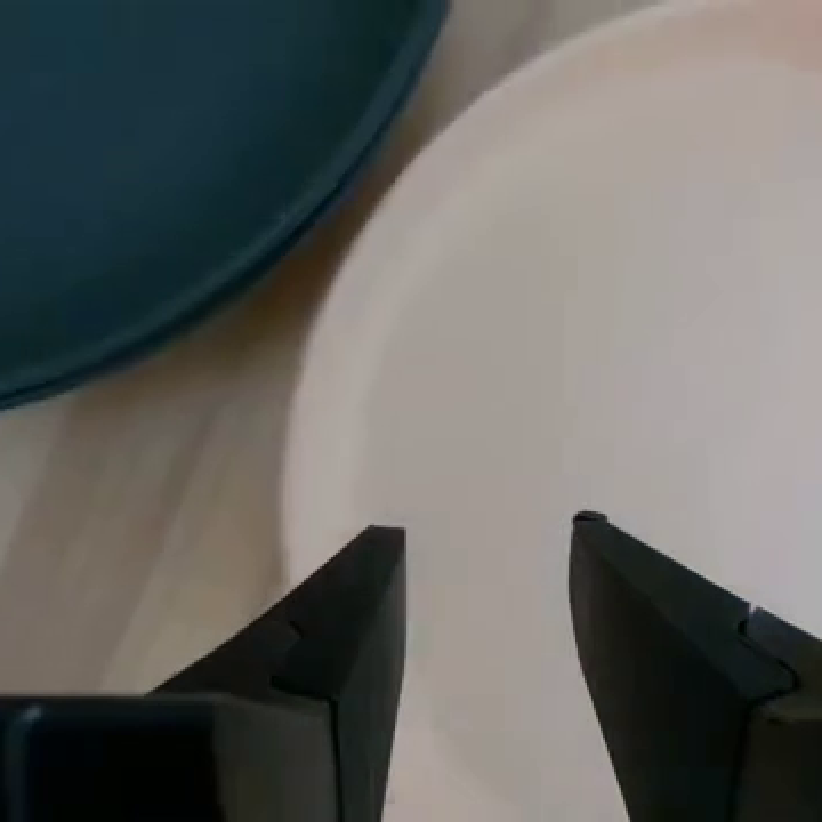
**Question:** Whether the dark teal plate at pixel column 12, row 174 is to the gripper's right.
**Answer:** no

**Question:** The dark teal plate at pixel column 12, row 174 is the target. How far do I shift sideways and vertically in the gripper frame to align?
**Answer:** It's 9 centimetres left and 5 centimetres up.

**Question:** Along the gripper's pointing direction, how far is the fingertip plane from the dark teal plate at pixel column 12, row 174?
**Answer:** 6 centimetres or so.

